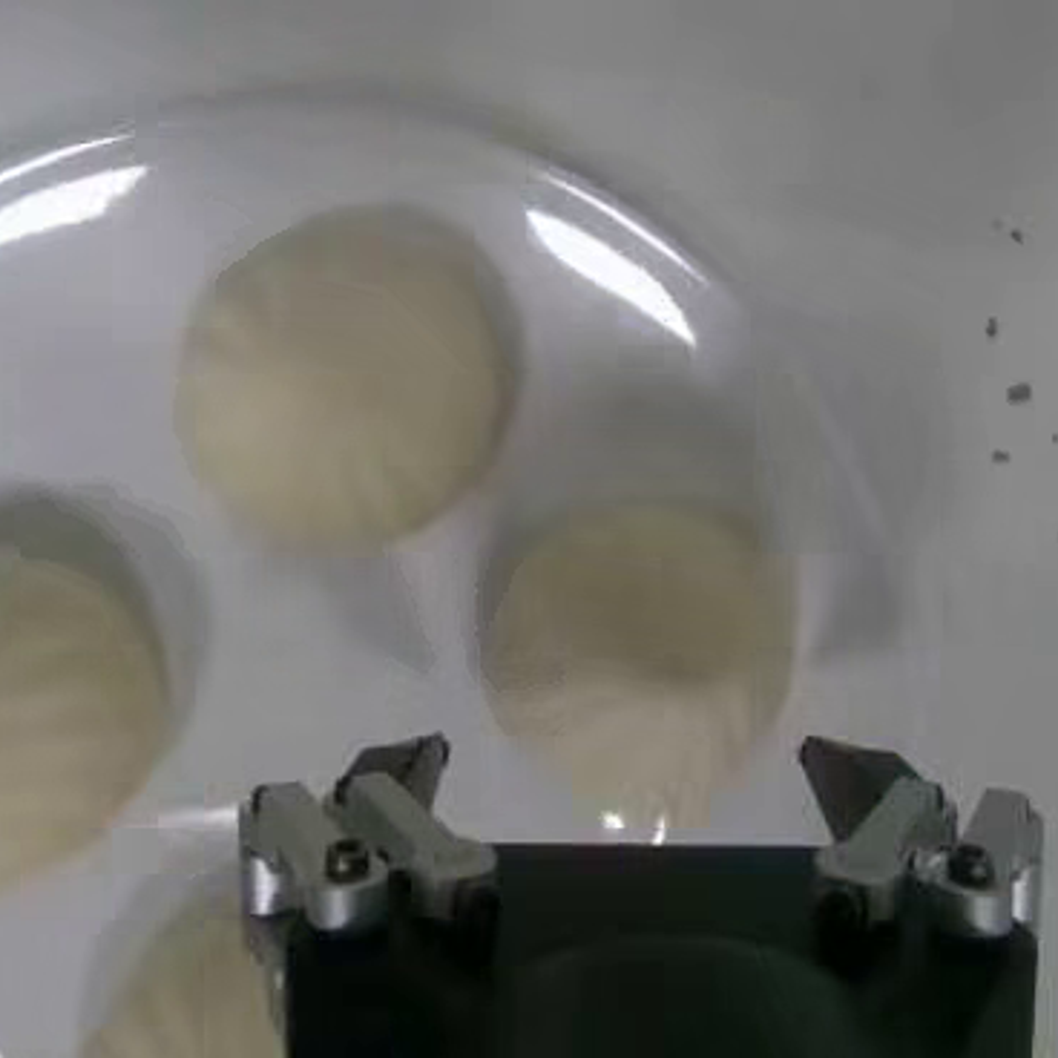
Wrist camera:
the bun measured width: 8.6 centimetres
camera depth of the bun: 26.4 centimetres
